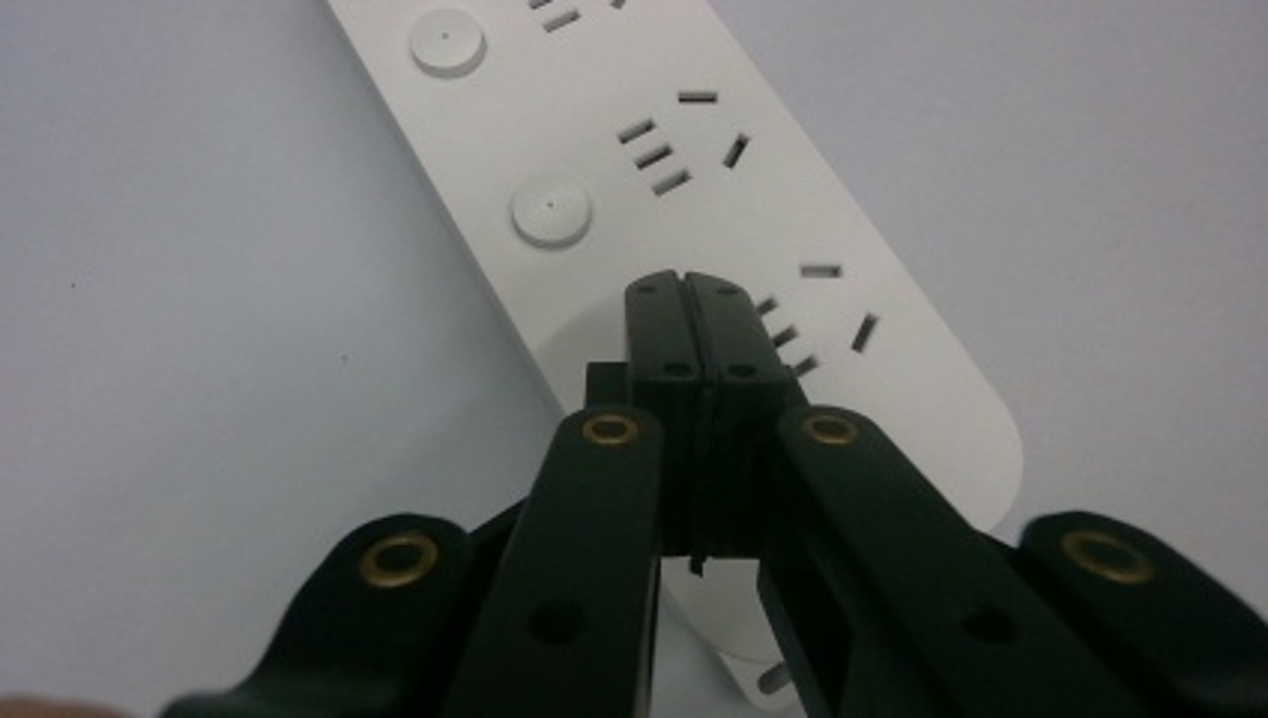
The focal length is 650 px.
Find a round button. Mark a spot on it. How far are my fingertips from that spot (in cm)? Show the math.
Where the fingertips would meet: at (692, 370), depth ≈ 11.2 cm
Round button: at (447, 37), depth ≈ 12.9 cm
Ahead = object depth − fingertip depth = 12.9 − 11.2 = 1.7 cm
Right of the fingertips ≈ -4.7 cm
Down from the fingertips ≈ -6.6 cm
Distance = √(ahead² + right² + down²) = √(1.7² + (-4.7)² + (-6.6)²) = 8.3 cm
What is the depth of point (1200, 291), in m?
0.154
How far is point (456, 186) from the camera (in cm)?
12.2
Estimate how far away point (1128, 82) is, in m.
0.169
